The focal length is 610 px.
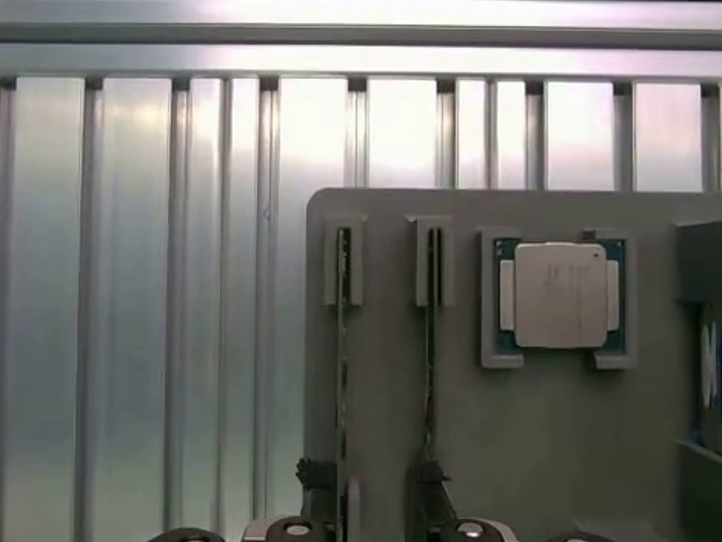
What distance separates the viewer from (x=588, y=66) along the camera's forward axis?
0.895 ft

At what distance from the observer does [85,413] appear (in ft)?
0.881

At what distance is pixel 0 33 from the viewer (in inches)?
10.59

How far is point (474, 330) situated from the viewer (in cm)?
26.1

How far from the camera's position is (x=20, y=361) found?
268mm

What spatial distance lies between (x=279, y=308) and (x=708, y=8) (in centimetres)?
23.7

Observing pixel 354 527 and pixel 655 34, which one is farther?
pixel 655 34

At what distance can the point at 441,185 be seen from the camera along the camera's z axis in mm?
273

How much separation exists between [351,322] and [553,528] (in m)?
0.123

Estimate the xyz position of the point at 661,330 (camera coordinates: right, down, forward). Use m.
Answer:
(0.129, 0.025, 0.263)

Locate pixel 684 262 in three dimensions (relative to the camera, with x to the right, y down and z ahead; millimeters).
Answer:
(137, -4, 260)

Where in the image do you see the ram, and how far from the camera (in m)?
(344, 387), 0.257 m

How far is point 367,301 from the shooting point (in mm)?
260

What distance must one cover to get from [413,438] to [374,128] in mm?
136

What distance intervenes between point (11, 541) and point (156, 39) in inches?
9.31

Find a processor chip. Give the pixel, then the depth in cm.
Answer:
[559,296], 24.9 cm

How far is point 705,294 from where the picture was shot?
0.246 metres

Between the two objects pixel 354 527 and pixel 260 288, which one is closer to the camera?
pixel 354 527
